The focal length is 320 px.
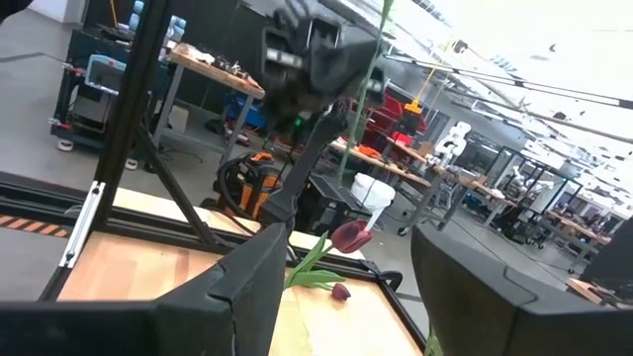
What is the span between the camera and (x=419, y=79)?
5401 mm

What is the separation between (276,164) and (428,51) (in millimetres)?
3934

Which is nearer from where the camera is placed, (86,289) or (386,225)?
(86,289)

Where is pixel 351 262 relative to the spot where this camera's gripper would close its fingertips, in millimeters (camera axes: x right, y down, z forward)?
(88, 226, 833)

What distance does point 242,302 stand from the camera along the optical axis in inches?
2.54

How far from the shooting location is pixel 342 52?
0.356m

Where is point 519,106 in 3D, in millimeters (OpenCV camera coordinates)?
(3308, -1202, 5196)

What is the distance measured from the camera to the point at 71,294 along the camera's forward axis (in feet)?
1.575

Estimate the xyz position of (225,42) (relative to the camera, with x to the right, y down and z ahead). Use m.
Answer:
(-1.239, -1.830, 4.229)

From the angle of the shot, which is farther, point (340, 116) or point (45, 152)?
point (45, 152)

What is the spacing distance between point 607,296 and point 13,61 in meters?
5.775

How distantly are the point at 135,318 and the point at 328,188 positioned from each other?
272.9cm

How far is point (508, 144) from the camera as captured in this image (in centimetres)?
534.4

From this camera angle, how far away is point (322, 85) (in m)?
0.370

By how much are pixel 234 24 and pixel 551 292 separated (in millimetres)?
4801

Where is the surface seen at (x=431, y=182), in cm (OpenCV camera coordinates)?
(139.6, 3.6, 392.2)

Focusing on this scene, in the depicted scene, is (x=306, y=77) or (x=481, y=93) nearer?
(x=306, y=77)

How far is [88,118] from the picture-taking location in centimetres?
235.2

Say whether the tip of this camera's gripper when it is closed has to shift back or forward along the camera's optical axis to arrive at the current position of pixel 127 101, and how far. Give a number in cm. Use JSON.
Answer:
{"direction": "forward", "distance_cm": 42.6}

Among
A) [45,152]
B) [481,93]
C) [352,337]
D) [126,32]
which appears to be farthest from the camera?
[481,93]

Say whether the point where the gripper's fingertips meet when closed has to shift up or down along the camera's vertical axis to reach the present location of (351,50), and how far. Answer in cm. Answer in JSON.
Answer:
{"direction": "up", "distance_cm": 16.4}

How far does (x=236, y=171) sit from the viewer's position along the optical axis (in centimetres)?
231.7

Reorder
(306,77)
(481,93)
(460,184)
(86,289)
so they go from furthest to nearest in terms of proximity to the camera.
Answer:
(481,93), (460,184), (86,289), (306,77)

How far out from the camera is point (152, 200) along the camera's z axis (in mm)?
780

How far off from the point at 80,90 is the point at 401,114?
3978 millimetres

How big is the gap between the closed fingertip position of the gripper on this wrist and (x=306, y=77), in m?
0.292

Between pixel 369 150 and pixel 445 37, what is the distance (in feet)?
8.220
